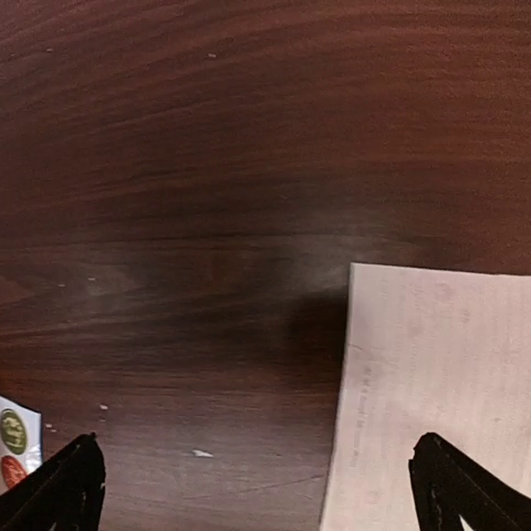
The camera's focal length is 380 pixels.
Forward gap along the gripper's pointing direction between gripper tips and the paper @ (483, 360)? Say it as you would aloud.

two inches

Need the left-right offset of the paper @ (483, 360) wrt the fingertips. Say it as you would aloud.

right by four inches

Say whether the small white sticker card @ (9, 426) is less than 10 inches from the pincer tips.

yes

